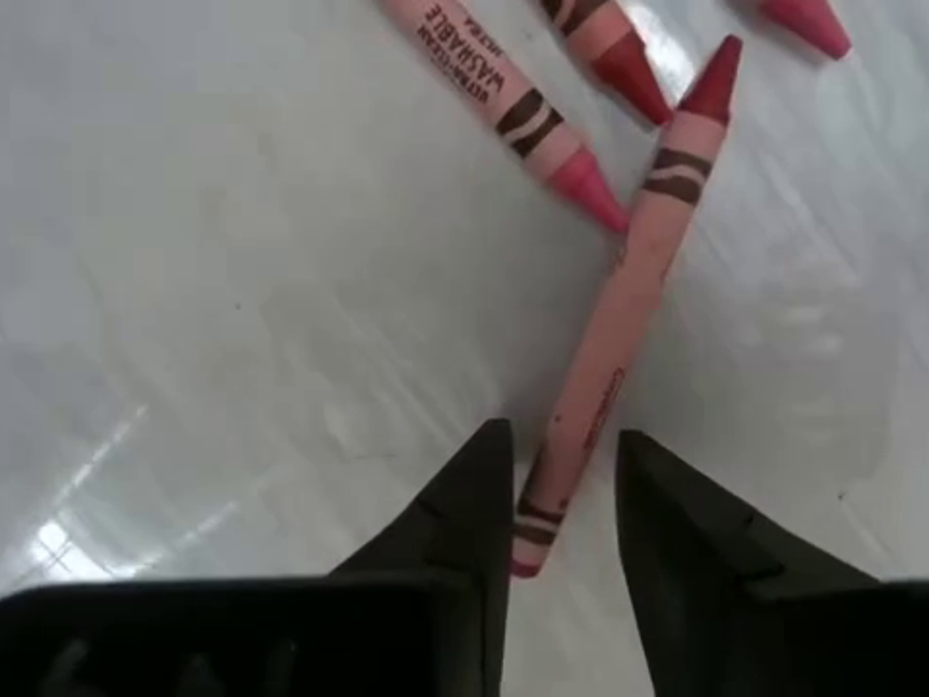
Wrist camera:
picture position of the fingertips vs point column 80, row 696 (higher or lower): higher
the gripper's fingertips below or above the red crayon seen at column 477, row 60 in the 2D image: below
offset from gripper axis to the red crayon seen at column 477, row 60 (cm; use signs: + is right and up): (-1.6, 6.4)
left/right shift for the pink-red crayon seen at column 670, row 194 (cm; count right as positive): 1.5
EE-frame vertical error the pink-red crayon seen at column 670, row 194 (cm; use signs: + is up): 4.4
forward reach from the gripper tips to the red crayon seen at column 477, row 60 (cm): 1.4
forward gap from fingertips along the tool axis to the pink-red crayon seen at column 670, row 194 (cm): 0.6
